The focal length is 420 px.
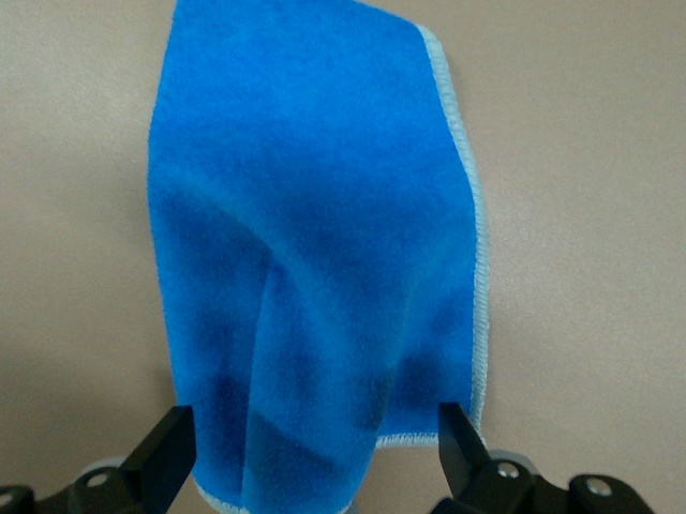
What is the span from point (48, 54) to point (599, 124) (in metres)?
0.243

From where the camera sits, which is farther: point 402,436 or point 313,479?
point 402,436

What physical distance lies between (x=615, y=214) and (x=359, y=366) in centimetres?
12.5

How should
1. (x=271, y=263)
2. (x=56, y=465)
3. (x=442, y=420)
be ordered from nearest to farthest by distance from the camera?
1. (x=442, y=420)
2. (x=271, y=263)
3. (x=56, y=465)

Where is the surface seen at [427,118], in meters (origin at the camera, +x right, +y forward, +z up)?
(0.033, 0.170, 0.058)

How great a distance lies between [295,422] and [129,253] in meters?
0.109

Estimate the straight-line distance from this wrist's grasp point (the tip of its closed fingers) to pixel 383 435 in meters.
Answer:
0.038

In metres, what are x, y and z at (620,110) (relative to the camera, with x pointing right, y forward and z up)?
(0.113, 0.170, 0.061)

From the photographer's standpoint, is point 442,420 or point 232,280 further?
point 232,280

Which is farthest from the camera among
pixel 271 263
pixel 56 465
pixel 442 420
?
pixel 56 465

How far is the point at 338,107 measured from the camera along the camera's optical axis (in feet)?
0.559

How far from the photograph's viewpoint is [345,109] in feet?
0.558

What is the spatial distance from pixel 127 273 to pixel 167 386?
0.056 m

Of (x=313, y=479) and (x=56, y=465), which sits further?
(x=56, y=465)

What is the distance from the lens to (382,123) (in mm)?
170

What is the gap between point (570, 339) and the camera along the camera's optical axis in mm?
178

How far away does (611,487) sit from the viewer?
0.093 meters

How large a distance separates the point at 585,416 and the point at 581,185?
100 millimetres

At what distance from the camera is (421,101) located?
0.554 feet

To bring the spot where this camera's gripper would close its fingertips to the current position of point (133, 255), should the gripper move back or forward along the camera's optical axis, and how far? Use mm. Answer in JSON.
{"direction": "forward", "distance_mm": 26}

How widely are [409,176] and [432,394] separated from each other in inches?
3.69

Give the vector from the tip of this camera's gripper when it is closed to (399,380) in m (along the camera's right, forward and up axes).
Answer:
(0.034, 0.017, 0.007)

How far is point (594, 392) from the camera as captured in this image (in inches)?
7.04

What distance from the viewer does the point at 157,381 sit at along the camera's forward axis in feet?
0.635

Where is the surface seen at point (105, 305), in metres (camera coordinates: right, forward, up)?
(-0.112, 0.193, -0.022)

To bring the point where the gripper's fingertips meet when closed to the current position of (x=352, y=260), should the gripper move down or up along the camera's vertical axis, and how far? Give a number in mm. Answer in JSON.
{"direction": "up", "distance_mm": 59}

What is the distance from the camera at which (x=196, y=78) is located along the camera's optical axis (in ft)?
0.562
